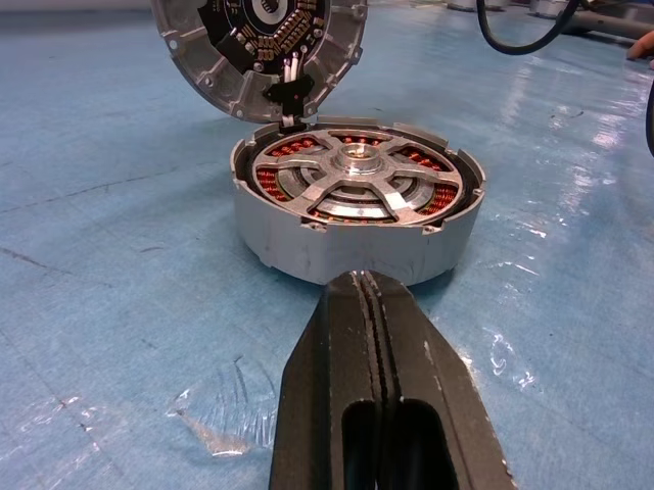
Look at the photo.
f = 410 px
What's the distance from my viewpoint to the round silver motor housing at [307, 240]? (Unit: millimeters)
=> 124 millimeters
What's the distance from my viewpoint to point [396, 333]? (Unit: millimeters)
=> 71 millimeters
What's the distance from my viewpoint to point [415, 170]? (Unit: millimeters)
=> 156 millimeters
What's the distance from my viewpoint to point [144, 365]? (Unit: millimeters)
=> 110 millimeters
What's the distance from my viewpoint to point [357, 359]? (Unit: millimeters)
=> 67 millimeters
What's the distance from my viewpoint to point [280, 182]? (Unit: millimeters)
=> 147 millimeters
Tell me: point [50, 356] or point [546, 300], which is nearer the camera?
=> Point [50, 356]
